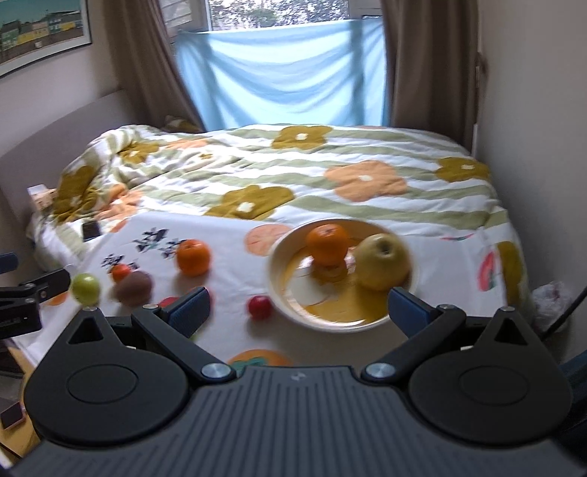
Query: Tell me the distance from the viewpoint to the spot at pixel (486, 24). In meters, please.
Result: It's 0.760 m away.
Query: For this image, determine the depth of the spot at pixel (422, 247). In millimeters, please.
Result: 409 mm.
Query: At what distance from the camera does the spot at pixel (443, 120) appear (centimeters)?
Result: 126.1 cm.
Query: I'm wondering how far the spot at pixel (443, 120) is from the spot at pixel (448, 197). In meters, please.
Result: Around 0.765 m, point to point.
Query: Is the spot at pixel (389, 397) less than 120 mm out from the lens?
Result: yes
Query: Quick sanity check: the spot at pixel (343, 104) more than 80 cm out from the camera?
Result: yes
